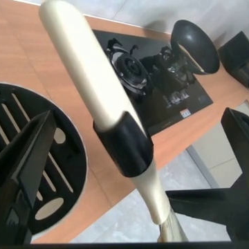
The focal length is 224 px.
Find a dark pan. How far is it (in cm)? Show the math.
Location: (196, 45)
Edge pixels: (174, 25), (216, 71)
Size in pixels = √((216 - 174)² + (71 - 25)²) = 62 px
True size ≈ 31.3 cm
Distance = focal length × true size / size in pixels = 224 × 31.3 / 62 = 113.1 cm
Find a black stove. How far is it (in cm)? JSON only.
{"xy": [138, 69], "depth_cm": 74.9}
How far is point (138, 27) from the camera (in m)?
1.013
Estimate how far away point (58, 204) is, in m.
0.189
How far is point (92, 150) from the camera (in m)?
0.519
